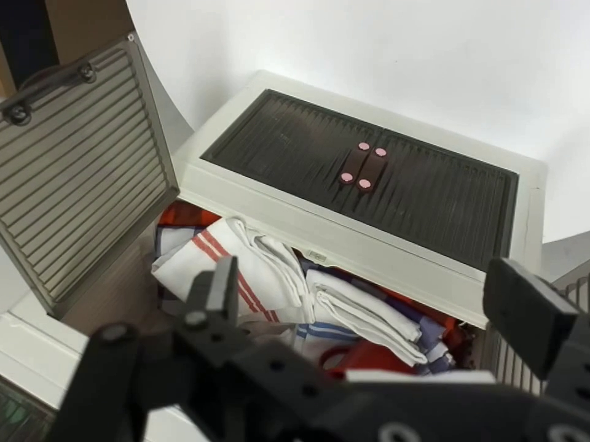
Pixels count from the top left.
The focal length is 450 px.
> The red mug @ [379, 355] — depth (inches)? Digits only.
20.0
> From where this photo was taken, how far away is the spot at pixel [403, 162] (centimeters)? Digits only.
63.1
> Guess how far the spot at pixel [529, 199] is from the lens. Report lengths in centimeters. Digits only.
60.2
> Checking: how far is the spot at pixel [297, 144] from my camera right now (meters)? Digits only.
0.634
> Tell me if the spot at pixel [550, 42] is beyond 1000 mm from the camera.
No
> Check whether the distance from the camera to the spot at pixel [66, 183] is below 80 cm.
Yes
